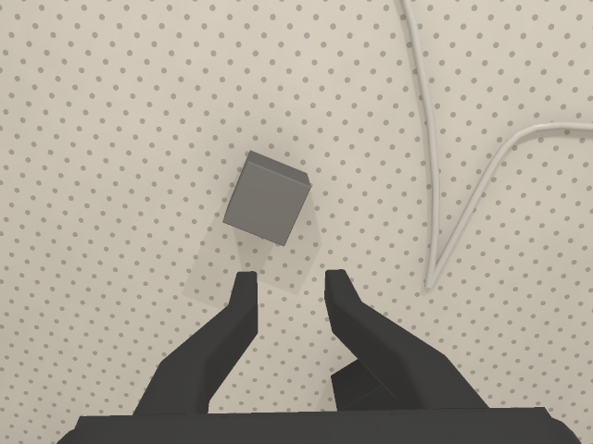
**Question:** I'd like the distance from the camera to the cube at (267, 198).
A) 16.4 cm B) 25.1 cm
**Answer:** B) 25.1 cm

**Question:** I'd like the distance from the camera to point (431, 213).
A) 47.1 cm B) 11.3 cm C) 29.3 cm D) 18.2 cm
**Answer:** C) 29.3 cm

**Question:** I'd like the distance from the camera to point (216, 233).
A) 29.1 cm B) 59.0 cm C) 119.5 cm
**Answer:** A) 29.1 cm

**Question:** I'd like the distance from the camera to point (557, 182).
A) 242.9 cm B) 59.0 cm C) 29.1 cm D) 119.8 cm
**Answer:** C) 29.1 cm

**Question:** I'd like the distance from the camera to point (471, 307).
A) 20.4 cm B) 31.2 cm C) 13.3 cm
**Answer:** B) 31.2 cm

**Question:** I'd like the distance from the camera to point (63, 127).
A) 7.2 cm B) 17.3 cm C) 26.8 cm D) 11.2 cm
**Answer:** C) 26.8 cm

